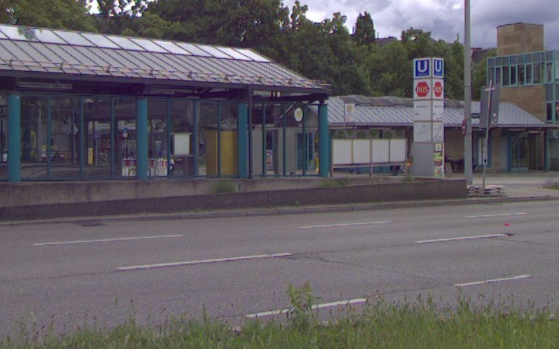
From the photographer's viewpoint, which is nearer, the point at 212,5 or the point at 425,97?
the point at 425,97

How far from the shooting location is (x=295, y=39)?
67.8 metres

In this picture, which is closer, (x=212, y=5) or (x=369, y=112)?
(x=369, y=112)

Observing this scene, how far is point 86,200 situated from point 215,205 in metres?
3.57

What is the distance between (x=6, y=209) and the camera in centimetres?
1379

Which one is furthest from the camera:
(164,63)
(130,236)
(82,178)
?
(164,63)

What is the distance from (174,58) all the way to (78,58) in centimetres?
392

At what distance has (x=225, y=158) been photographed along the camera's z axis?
782 inches

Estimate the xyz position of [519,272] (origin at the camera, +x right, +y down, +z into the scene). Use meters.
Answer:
(2.80, 1.11, 8.77)

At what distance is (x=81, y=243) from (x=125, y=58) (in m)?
8.96

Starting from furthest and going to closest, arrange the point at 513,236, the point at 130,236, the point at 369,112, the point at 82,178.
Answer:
the point at 369,112 > the point at 82,178 > the point at 513,236 > the point at 130,236

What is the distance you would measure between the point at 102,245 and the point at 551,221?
33.7 ft

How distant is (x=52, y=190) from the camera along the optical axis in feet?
50.2

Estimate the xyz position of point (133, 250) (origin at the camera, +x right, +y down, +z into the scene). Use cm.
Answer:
(-214, 108, 981)

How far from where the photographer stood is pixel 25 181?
47.9 ft

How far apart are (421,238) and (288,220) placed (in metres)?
3.55

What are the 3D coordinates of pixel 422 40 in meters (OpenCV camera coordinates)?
(15.60, -14.47, 78.49)

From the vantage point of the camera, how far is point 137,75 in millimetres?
16871

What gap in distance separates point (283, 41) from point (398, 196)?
4003cm

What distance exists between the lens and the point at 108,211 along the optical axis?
15.0 metres

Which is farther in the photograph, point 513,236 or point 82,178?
point 82,178

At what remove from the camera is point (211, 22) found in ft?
191

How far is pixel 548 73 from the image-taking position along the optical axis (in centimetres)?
5442
